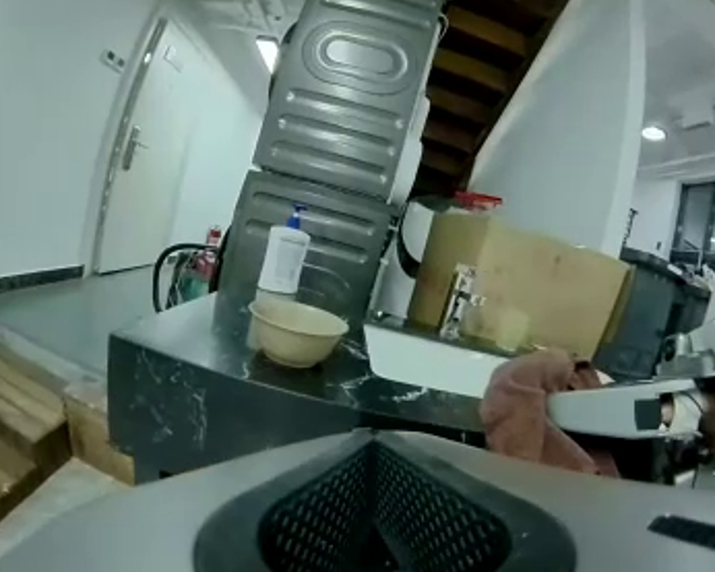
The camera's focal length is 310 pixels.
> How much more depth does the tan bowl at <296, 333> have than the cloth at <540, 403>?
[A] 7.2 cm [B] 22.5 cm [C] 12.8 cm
C
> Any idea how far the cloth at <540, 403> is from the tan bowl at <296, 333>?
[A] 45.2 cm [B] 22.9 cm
B
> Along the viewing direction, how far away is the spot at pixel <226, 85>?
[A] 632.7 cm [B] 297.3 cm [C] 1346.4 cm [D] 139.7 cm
B
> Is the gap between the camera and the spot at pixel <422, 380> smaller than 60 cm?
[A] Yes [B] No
A
